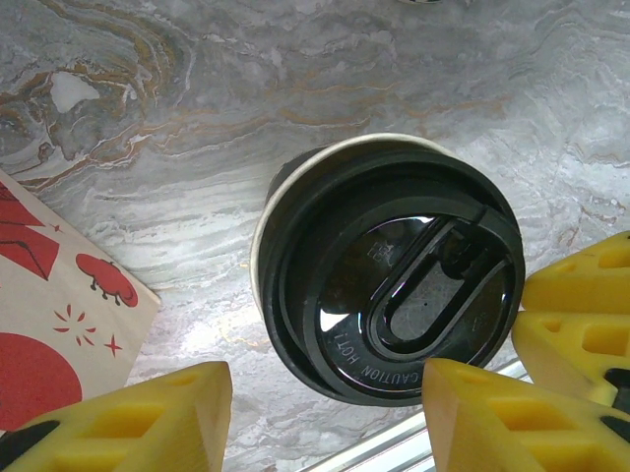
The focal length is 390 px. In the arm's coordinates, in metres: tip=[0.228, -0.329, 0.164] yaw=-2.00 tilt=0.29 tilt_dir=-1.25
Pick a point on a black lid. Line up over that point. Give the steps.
Black lid: at (394, 285)
Where the gripper would land: (312, 347)
Offset right in the picture ≈ 0.023 m
Offset up in the picture ≈ 0.016 m
Picture right, in the arm's axes = (cos(yaw), sin(yaw)) = (cos(-2.00), sin(-2.00)) = (-0.416, -0.909)
Picture up, in the arm's axes = (-sin(yaw), cos(yaw)) = (0.909, -0.416)
Move = offset right × picture right + offset up × picture up = 0.023 × (-0.416, -0.909) + 0.016 × (0.909, -0.416) = (0.005, -0.028) m
New position = tip + move = (0.228, -0.329) + (0.005, -0.028) = (0.233, -0.357) m
Distance to move = √(0.005² + (-0.028)²) = 0.028 m
Lined up already (within 0.02 m)? 0.028 ≥ 0.02, so no
